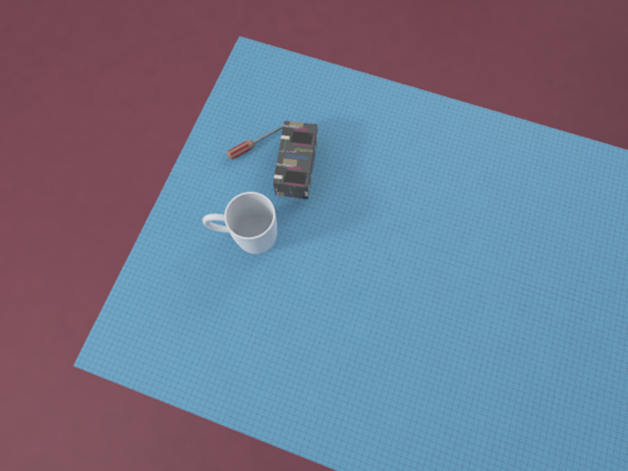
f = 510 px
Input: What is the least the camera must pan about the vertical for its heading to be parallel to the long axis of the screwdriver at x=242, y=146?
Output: 60 degrees
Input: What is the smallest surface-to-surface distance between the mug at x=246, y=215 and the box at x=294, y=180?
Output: 3.9 cm
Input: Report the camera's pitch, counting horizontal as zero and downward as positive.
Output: 71 degrees
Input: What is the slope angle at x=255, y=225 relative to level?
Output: 0 degrees
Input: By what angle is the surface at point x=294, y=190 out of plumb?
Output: 0 degrees
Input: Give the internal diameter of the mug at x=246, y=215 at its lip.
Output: 7.0 cm
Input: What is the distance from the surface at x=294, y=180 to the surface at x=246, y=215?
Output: 9.8 cm
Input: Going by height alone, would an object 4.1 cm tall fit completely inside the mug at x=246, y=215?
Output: yes
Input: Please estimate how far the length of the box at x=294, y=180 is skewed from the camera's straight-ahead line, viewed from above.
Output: 10 degrees
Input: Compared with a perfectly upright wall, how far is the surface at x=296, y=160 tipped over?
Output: 90 degrees
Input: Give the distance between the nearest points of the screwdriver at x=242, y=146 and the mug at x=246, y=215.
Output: 10.8 cm
